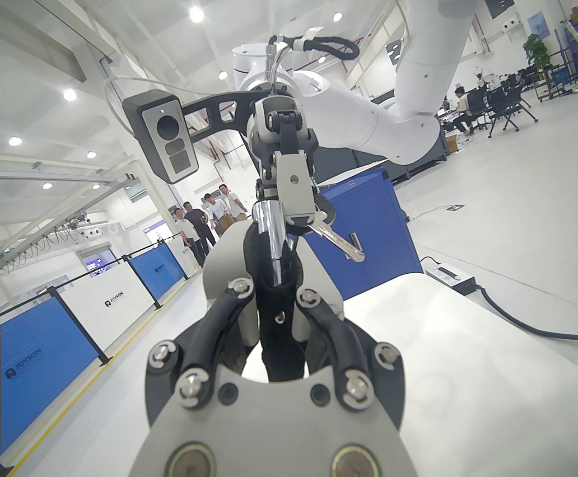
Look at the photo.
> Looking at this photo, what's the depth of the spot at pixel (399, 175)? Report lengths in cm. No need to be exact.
Depth: 409 centimeters.
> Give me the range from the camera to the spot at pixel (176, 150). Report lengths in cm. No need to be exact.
About 18 centimeters.
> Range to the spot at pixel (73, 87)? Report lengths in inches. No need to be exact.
Roughly 134 inches.
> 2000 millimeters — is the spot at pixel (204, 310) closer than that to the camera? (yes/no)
no
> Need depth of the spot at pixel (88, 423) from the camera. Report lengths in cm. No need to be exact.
The depth is 163 centimeters.
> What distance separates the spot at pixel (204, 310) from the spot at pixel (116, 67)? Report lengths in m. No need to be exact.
About 4.51 meters.
